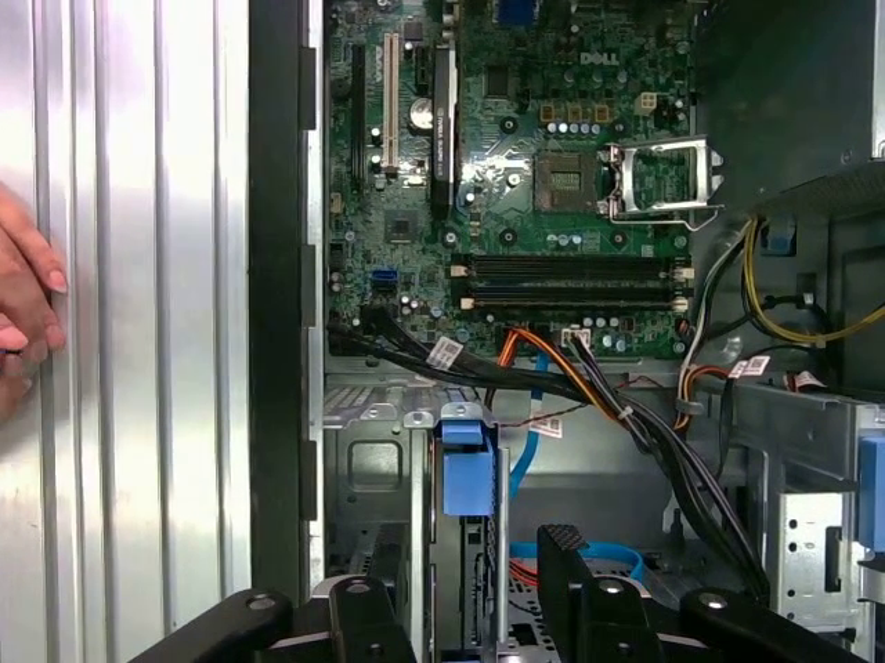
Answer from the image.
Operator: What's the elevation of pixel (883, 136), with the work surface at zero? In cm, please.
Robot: 15.7
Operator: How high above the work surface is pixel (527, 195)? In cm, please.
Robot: 1.6
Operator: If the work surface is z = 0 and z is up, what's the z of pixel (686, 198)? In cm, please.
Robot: 2.0
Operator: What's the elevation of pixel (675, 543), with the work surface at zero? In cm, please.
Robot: 0.0
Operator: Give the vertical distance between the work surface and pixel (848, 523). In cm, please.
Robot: 16.1
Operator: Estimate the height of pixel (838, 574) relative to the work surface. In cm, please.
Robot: 16.0
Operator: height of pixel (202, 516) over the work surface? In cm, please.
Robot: 0.0
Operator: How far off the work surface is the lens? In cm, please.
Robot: 38.5
